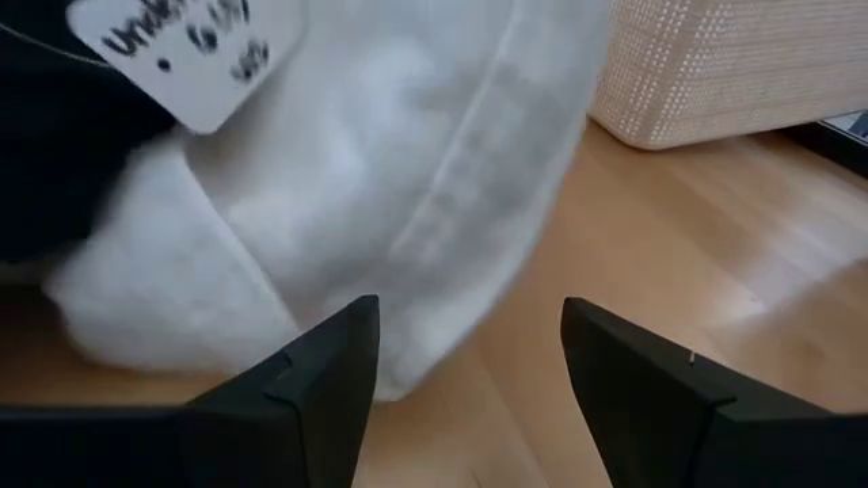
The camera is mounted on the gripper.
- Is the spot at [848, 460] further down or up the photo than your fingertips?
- Down
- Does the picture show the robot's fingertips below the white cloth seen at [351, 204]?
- Yes
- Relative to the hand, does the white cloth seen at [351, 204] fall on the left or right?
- Left
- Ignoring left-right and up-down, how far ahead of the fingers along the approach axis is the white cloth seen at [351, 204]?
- 12 millimetres
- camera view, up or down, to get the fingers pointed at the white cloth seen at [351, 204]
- Up
